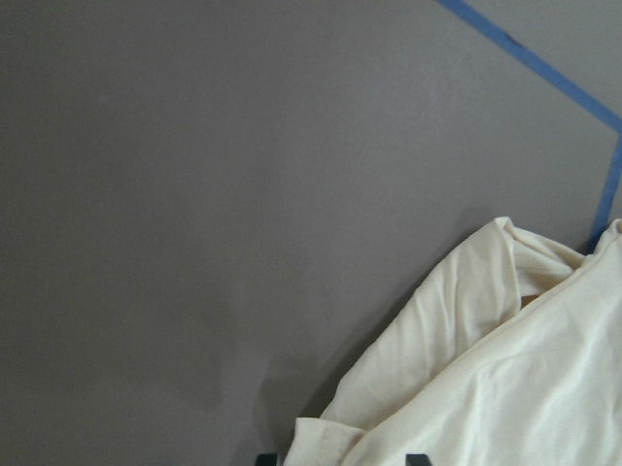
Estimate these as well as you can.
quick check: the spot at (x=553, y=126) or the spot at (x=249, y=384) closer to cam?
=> The spot at (x=249, y=384).
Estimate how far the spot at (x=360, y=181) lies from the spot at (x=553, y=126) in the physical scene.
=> 12.8 centimetres.
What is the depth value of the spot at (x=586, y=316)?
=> 25.0 centimetres.
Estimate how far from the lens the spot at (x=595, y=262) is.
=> 25.9 centimetres.
